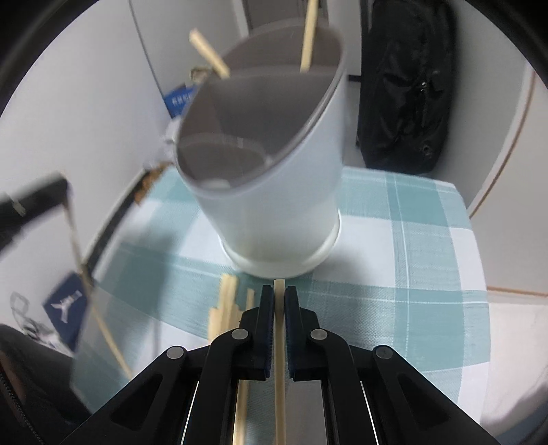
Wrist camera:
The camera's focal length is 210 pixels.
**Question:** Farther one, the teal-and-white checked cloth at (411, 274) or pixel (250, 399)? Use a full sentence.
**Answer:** When the teal-and-white checked cloth at (411, 274) and pixel (250, 399) are compared by camera distance, the farther is the teal-and-white checked cloth at (411, 274).

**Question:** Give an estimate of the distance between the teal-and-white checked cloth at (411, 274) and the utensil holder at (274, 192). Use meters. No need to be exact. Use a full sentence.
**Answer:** The 3D distance between the teal-and-white checked cloth at (411, 274) and the utensil holder at (274, 192) comes to 0.14 m.

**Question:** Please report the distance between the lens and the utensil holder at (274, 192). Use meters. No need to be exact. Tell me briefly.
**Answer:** The depth of the utensil holder at (274, 192) is 0.11 m.

